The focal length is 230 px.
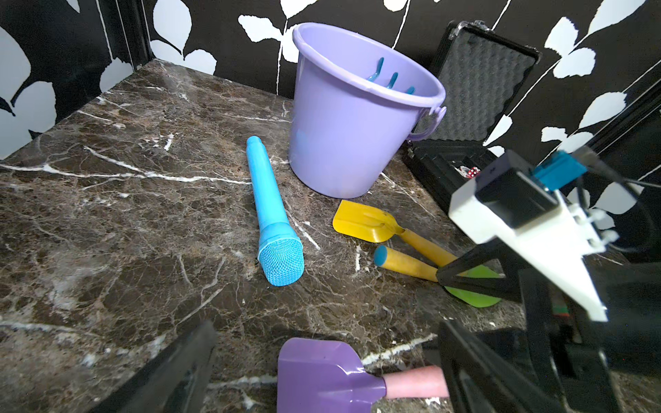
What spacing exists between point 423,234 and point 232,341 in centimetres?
30.8

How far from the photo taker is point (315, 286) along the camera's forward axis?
0.27 metres

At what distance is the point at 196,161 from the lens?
0.34 meters

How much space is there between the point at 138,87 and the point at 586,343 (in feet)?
1.98

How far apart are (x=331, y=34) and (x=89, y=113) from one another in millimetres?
372

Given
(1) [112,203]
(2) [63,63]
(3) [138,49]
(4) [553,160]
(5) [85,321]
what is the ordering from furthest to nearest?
(3) [138,49]
(2) [63,63]
(1) [112,203]
(5) [85,321]
(4) [553,160]

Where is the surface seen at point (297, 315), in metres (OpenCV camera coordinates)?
(-0.029, 0.112, 0.241)

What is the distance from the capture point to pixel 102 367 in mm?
174

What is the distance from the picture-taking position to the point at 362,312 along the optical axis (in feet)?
0.86

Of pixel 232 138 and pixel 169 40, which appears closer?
pixel 232 138

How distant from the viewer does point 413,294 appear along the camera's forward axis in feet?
0.98

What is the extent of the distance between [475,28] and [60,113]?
692 mm

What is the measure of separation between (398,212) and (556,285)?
0.26m

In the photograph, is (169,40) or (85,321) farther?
(169,40)

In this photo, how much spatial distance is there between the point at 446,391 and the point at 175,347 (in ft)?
0.80

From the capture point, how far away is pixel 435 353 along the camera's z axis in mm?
186

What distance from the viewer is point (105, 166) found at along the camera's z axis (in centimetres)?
28.6

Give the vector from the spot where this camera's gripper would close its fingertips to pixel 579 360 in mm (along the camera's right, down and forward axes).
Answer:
(128, 25, 21)

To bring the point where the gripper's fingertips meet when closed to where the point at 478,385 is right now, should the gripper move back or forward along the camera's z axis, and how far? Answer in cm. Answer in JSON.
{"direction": "back", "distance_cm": 2.2}

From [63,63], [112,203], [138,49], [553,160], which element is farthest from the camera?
[138,49]

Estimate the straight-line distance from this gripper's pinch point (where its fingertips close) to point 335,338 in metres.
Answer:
0.17

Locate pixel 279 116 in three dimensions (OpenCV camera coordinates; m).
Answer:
(-0.095, -0.165, 0.488)

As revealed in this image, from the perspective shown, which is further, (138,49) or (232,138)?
(138,49)

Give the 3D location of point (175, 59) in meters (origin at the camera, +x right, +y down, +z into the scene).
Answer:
(-0.337, -0.299, 0.525)

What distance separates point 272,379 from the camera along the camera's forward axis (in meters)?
0.20

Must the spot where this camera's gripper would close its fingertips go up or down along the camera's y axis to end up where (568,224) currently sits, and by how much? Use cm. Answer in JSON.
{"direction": "up", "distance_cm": 3.9}

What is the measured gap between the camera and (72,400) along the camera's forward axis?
0.16 metres
